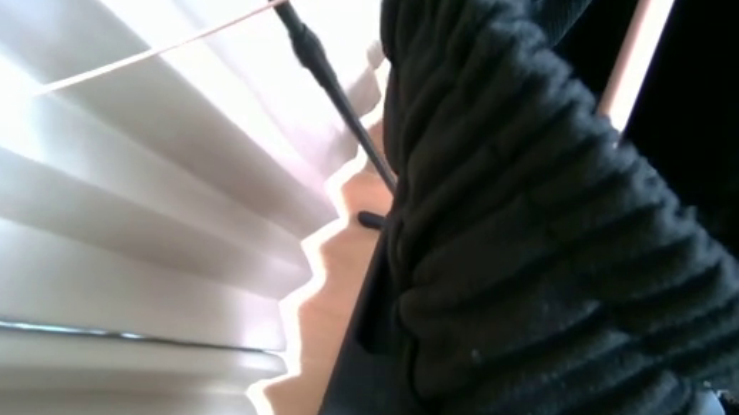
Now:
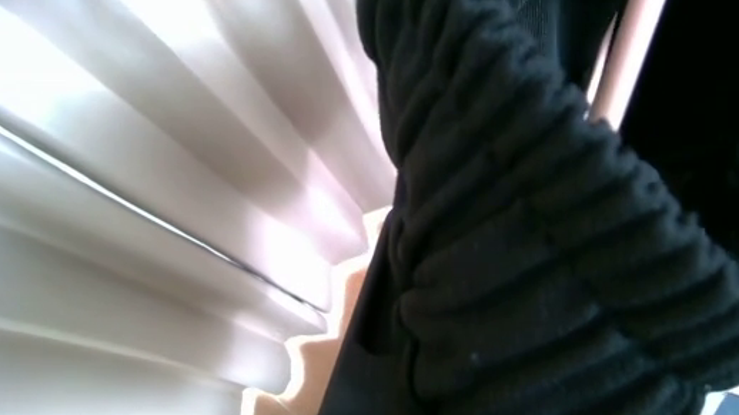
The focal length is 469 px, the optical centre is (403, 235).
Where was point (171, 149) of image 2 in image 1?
[49, 241]
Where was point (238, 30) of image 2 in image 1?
[94, 92]
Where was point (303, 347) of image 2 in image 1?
[266, 390]
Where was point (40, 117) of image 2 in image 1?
out of view
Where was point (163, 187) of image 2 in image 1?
[49, 287]
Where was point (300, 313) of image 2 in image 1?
[254, 362]
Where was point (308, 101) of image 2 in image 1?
[202, 146]
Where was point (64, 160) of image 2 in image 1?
out of view
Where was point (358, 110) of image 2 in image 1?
[262, 140]
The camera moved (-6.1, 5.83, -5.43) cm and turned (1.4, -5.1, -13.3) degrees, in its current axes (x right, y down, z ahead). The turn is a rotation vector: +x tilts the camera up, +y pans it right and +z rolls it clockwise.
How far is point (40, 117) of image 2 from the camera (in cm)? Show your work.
In image 1: out of view, so can't triangulate
Depth ~ 57.3 cm
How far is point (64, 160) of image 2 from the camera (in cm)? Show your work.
In image 1: out of view, so can't triangulate
Depth ~ 61.1 cm
